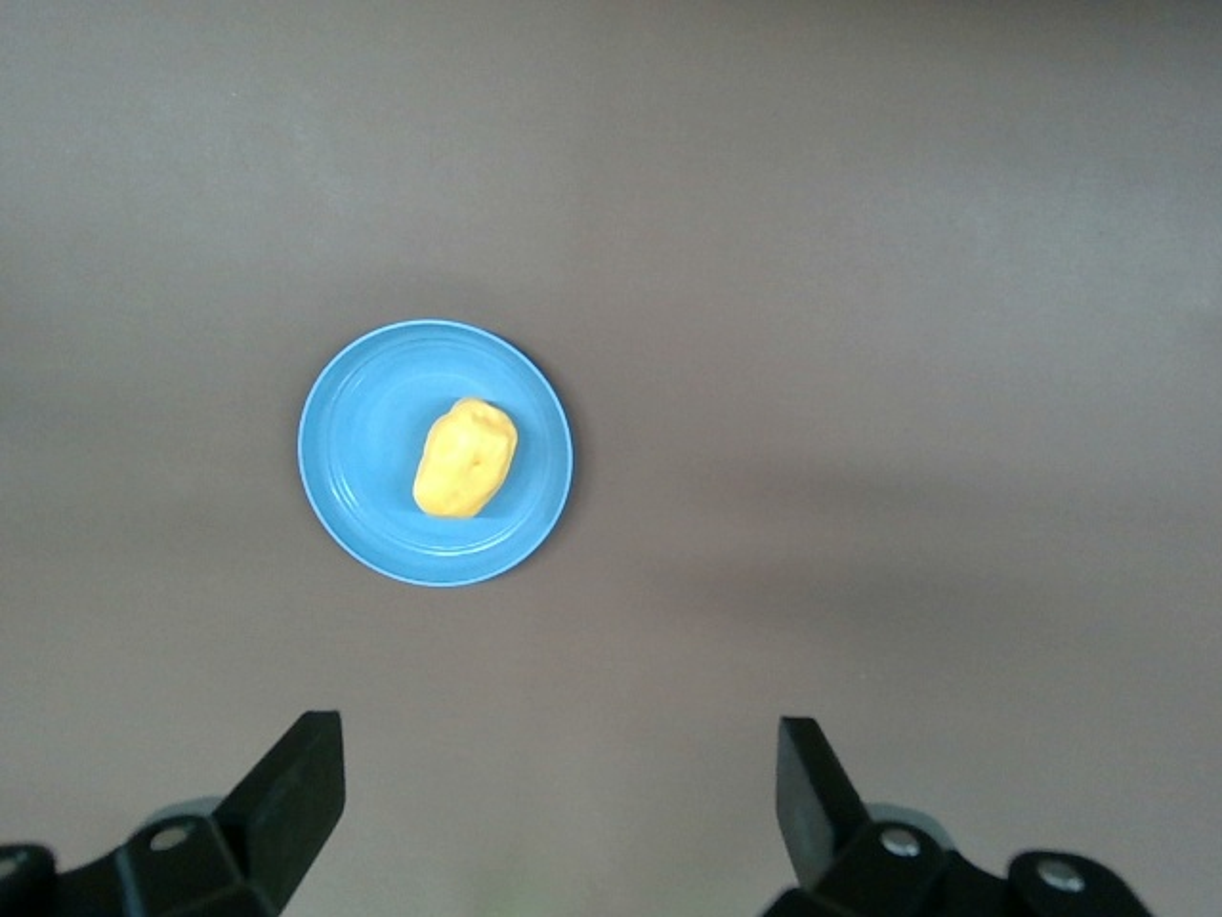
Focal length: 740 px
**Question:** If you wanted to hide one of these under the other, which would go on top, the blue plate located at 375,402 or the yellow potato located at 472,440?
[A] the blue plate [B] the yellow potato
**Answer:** A

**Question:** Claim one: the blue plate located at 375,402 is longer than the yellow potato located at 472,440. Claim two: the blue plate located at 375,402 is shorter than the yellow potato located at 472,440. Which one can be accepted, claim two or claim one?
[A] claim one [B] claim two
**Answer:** A

